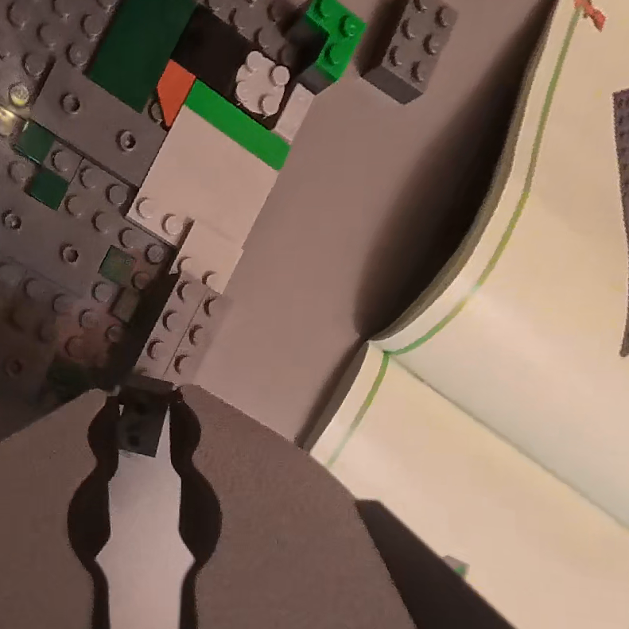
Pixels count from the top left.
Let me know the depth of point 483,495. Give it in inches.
around 9.1 in
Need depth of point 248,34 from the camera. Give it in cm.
around 19.0 cm
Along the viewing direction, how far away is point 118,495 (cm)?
around 17.1 cm
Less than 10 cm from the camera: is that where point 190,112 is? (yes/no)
no
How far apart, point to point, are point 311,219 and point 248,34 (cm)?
around 5.1 cm
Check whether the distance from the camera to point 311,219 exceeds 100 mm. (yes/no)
yes
